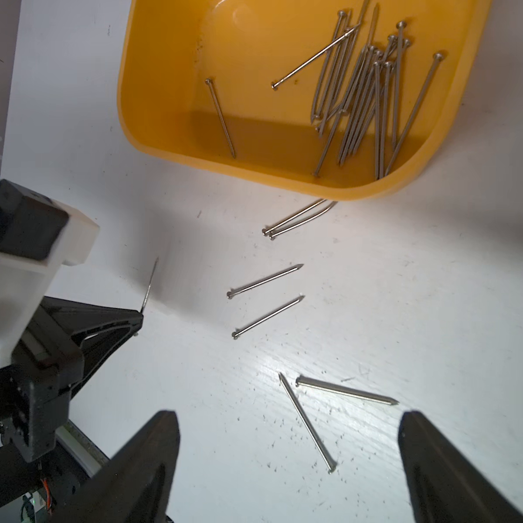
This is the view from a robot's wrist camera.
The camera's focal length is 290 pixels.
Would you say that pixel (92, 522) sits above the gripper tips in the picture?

No.

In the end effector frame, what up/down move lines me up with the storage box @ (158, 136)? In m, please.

0.064 m up relative to the gripper axis.

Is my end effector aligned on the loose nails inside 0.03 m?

No

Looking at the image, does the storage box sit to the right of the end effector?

No

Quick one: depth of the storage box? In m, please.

Maybe 0.247 m.

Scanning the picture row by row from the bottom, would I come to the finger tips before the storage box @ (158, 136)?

Yes.

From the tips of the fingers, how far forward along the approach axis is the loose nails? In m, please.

Approximately 0.150 m.

